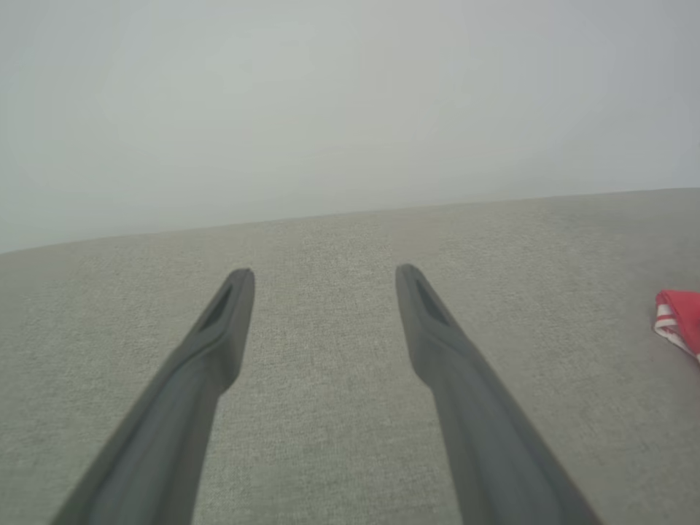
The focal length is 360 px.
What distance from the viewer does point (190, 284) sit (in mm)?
308

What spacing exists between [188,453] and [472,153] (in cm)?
62.2

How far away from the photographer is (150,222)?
1.906 feet

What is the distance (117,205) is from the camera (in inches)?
21.94

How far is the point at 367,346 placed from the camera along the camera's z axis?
0.24 metres

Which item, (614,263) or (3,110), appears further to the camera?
(3,110)

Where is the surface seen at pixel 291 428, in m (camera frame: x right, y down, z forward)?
(-0.032, 0.090, 0.196)

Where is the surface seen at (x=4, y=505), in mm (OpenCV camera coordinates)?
(-169, 119, 164)

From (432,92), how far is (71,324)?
52.5cm

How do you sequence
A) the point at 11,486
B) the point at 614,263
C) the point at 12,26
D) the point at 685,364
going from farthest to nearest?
the point at 12,26 → the point at 614,263 → the point at 685,364 → the point at 11,486

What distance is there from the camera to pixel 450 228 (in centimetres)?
38.4

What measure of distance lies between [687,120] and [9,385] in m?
0.99

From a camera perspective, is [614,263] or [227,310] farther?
[614,263]

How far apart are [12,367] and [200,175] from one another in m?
0.38

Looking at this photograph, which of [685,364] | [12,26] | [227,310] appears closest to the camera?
[227,310]

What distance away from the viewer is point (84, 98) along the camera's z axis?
1.525ft

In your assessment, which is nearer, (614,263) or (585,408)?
(585,408)

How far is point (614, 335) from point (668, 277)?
10.7 cm

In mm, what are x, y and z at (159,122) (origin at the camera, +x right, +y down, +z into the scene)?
(-272, -201, 497)

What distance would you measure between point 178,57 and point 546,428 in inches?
21.90

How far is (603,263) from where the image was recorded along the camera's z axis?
12.47 inches

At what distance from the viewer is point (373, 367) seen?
0.23m

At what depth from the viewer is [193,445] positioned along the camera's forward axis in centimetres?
6.8
